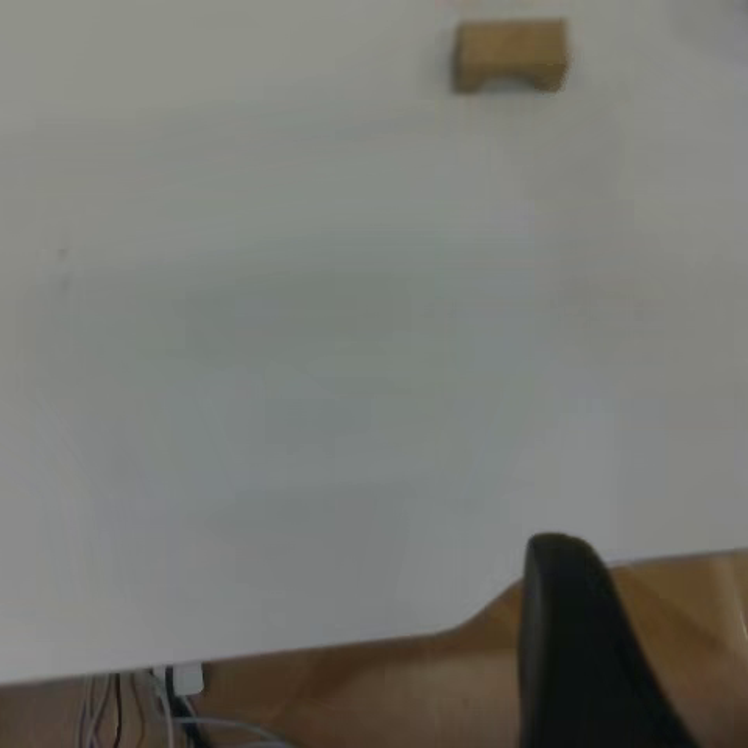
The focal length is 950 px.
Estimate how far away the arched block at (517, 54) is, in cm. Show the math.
Real span ≈ 6.8 cm
Edges: (452, 56), (568, 54)
Span in the image = √((568 − 452)² + (56 − 54)²) = 116 px
Distance = focal length × real span ÷ span in the image = 950 × 6.8 ÷ 116 = 55.7 cm
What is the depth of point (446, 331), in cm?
53.7
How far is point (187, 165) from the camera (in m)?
0.579
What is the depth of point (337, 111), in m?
0.589
